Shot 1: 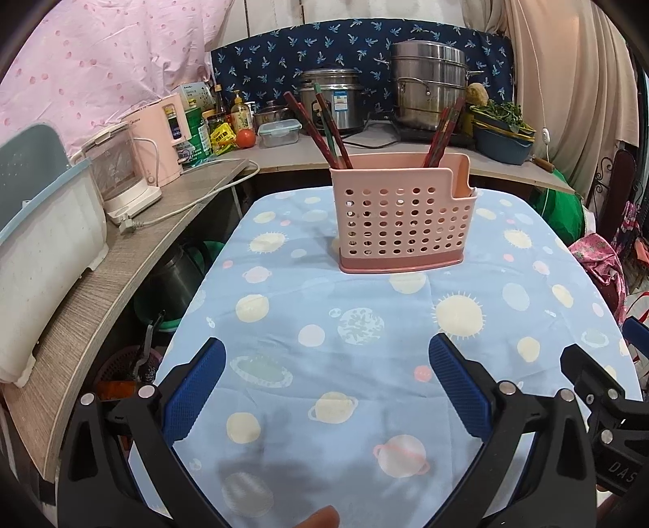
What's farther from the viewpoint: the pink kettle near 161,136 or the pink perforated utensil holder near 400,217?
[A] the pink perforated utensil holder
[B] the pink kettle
B
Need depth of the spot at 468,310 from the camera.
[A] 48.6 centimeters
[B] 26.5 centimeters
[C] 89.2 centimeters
B
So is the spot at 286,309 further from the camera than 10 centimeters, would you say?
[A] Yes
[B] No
A
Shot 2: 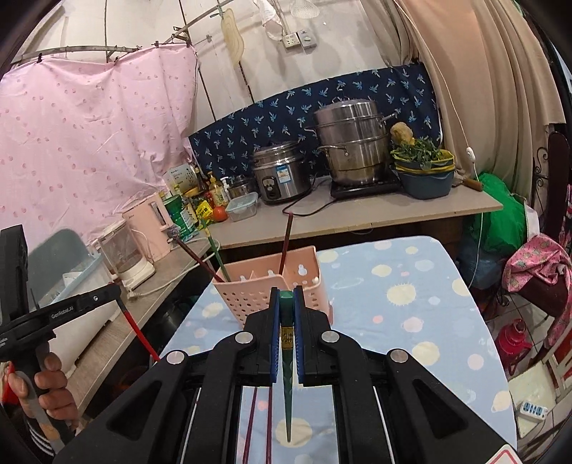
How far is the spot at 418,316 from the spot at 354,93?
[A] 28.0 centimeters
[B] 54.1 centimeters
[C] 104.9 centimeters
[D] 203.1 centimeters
C
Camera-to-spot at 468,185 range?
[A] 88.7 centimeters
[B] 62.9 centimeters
B
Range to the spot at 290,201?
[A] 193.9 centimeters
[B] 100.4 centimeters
B
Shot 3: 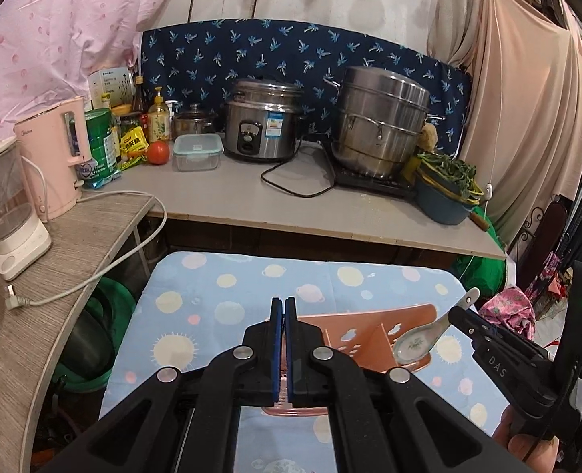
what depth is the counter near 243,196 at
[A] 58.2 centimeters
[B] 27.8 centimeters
A
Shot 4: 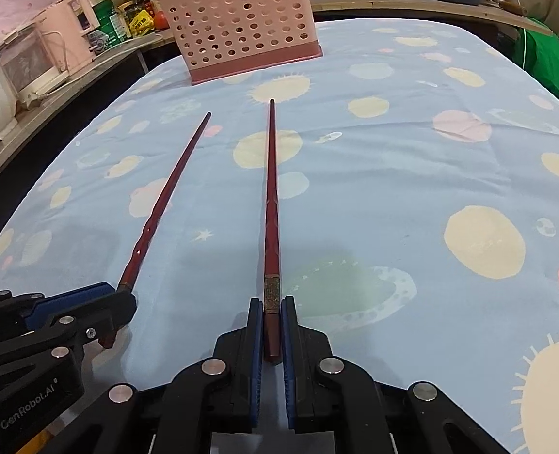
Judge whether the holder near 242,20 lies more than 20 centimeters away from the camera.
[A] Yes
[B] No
A
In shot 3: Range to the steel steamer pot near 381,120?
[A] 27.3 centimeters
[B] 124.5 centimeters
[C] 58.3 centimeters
C
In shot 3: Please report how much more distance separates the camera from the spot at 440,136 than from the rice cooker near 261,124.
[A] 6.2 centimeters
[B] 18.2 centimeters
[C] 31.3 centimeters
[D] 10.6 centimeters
B
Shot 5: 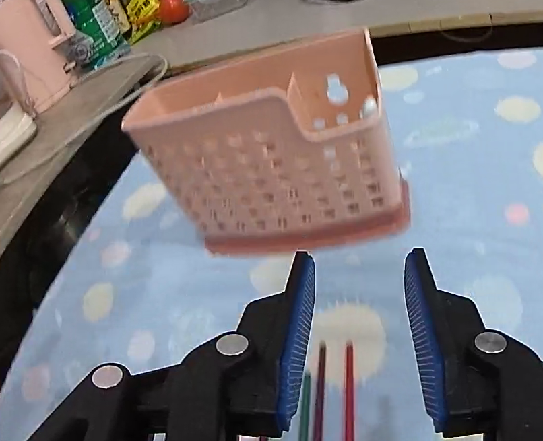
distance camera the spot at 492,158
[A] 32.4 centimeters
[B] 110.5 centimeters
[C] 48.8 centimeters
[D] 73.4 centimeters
A
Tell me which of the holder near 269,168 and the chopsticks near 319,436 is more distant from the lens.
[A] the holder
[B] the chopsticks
A
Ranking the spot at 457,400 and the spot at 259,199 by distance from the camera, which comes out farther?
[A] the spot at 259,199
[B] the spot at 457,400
A
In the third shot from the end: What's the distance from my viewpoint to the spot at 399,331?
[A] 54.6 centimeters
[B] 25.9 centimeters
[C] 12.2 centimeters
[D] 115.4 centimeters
B
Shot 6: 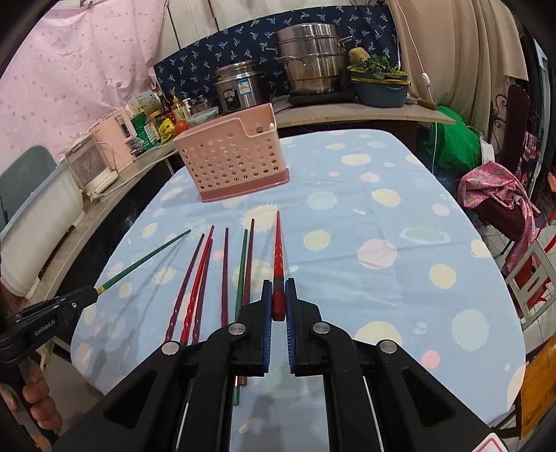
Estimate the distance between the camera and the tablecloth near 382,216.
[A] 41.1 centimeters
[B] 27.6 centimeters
B
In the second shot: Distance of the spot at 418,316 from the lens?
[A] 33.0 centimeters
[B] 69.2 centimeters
A
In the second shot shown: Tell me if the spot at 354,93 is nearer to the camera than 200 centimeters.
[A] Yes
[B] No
A
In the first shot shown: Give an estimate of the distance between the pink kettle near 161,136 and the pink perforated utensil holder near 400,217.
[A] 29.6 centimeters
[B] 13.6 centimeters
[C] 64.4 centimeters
C
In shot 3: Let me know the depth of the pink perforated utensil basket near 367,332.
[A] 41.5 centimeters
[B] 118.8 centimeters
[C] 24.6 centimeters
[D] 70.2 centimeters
C
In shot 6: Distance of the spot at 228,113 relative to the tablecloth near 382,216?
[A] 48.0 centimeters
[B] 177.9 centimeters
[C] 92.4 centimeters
C
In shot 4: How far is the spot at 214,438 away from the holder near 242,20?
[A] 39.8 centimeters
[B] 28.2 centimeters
A
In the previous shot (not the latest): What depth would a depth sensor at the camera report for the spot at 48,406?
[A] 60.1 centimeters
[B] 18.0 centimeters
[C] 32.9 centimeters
C
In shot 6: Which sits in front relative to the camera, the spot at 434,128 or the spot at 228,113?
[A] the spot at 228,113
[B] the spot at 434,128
B
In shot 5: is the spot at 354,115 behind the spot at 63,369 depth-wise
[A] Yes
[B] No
B
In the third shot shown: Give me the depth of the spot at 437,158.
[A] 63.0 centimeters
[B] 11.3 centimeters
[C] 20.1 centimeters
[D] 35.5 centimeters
A
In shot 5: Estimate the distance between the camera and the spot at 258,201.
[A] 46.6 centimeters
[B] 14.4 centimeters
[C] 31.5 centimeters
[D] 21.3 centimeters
C
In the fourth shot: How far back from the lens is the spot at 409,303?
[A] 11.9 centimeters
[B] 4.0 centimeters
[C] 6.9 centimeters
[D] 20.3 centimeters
A
